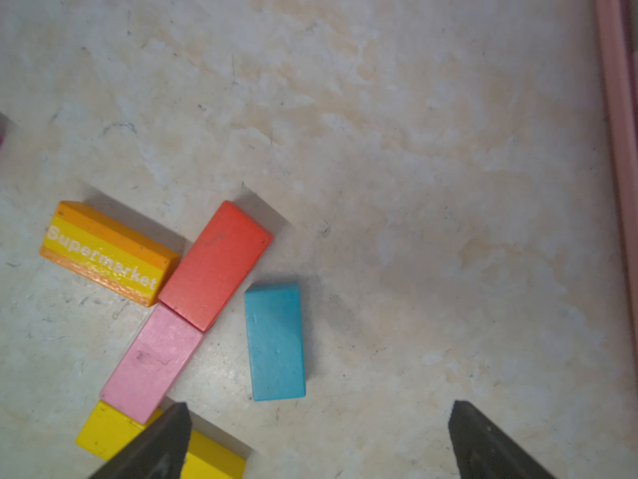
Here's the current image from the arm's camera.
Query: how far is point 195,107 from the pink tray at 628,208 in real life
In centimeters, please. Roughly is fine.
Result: 25 cm.
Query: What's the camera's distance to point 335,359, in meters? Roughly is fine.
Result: 0.16 m.
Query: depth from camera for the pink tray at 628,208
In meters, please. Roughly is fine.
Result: 0.15 m.
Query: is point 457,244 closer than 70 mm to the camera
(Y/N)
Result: N.
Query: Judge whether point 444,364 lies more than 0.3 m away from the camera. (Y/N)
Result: N.
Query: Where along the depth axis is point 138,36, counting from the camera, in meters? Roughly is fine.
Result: 0.14 m.
